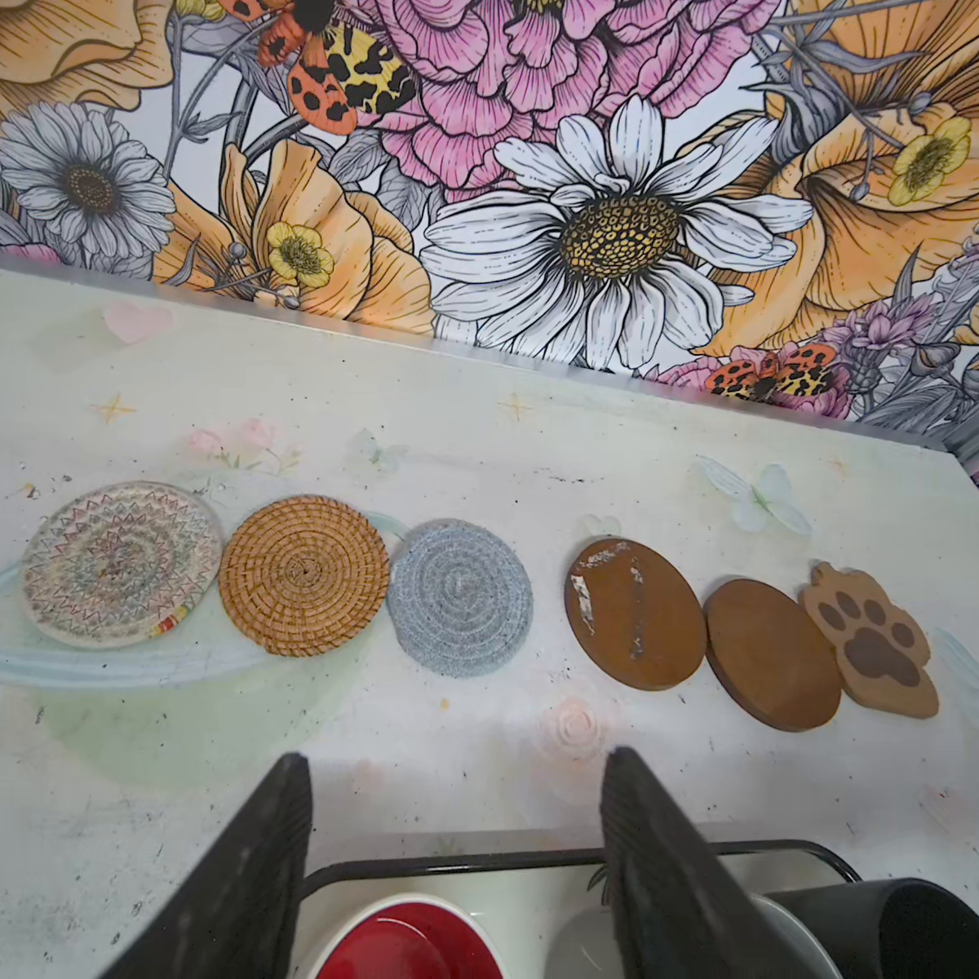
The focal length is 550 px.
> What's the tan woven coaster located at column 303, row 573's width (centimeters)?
10.8
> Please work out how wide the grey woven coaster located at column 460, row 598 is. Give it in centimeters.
10.3
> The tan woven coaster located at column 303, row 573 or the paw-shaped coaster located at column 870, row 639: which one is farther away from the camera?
paw-shaped coaster
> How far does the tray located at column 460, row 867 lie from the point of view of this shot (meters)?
0.279
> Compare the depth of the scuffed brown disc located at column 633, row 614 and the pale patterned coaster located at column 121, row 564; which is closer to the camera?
pale patterned coaster
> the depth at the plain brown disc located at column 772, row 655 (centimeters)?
41.6
